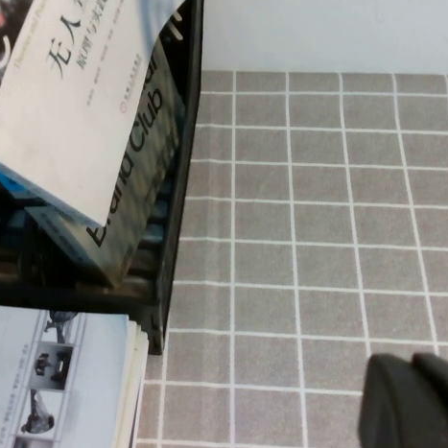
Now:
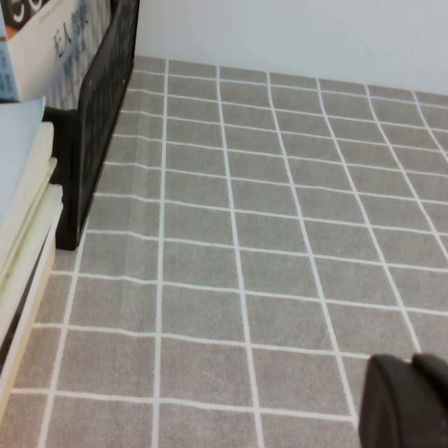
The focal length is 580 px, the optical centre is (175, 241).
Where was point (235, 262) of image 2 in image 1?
[298, 354]
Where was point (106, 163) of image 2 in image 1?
[181, 239]
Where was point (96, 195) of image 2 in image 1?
[174, 284]
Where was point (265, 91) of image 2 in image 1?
[336, 103]
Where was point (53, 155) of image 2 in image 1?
[137, 324]
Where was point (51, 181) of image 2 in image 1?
[137, 332]
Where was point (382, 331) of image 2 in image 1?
hidden
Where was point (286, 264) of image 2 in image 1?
[344, 352]
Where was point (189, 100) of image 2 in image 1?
[257, 131]
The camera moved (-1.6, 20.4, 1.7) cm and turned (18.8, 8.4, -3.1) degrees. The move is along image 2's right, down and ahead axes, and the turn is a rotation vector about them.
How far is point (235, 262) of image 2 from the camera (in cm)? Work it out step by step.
Match in image 1: (298, 354)
Lens distortion: small
With the camera's turn undone = (298, 354) rotated by (-18.8, -8.4, 3.1) degrees = (208, 574)
Disparity in y = 574 - 262 = 312 px
Pixels from centre = 574 - 241 = 333 px
Depth = (focal length * move down - pixels from centre * move ahead) / disparity = (580 * 20.4 - 333 * 1.7) / 312 = (11832 - 566.1) / 312 = 11265.9 / 312 = 36.1 cm
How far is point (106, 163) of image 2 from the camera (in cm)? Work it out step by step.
Match in image 1: (181, 239)
Lens distortion: small
With the camera's turn undone = (181, 239) rotated by (-18.8, -8.4, 3.1) degrees = (87, 435)
Disparity in y = 435 - 163 = 272 px
Pixels from centre = 435 - 241 = 194 px
Depth = (focal length * move down - pixels from centre * move ahead) / disparity = (580 * 20.4 - 194 * 1.7) / 272 = (11832 - 329.8) / 272 = 11502.2 / 272 = 42.3 cm
